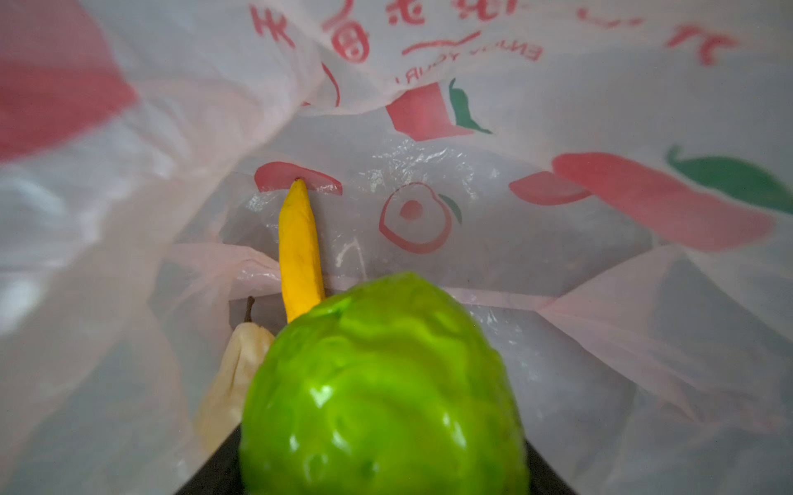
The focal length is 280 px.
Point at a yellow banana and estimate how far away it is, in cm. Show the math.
Location: (300, 252)
Edge pixels: (279, 252), (318, 247)
Size in pixels = sqrt((318 - 279)^2 + (252 - 247)^2) = 39 px
Actual size ≈ 2.5 cm
Depth = focal length * actual size / size in pixels = 280 * 2.5 / 39 = 17.9 cm
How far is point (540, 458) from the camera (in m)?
0.07
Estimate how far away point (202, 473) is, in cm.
6.1
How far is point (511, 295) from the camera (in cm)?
19.2
